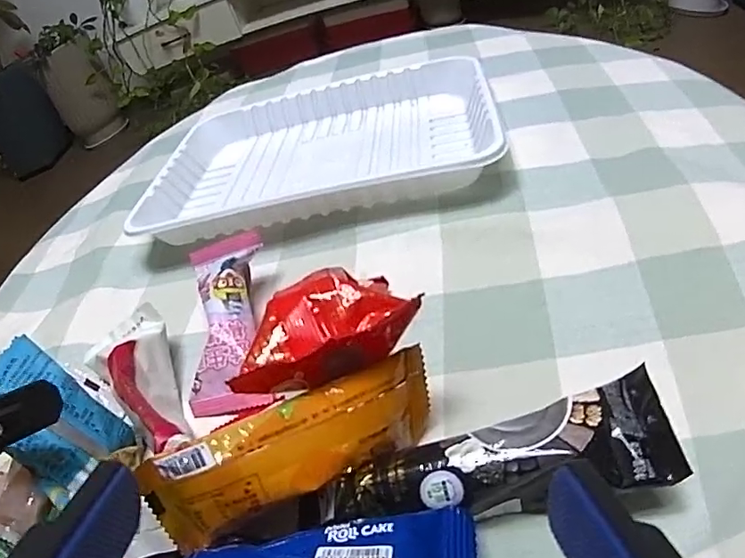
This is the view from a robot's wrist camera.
If you faced the camera, which of your ears, right or left, would be nearer to the green-white check cloth seen at (649, 223)?
a) left
b) right
a
In the horizontal range covered by the black packet seen at (500, 468) and the orange packet seen at (282, 452), is the orange packet seen at (282, 452) at the left or right end?
a) right
b) left
b
If you covered the left half of this photo with your hand, would most of the green-white check cloth seen at (649, 223) still be visible?
a) yes
b) no
a
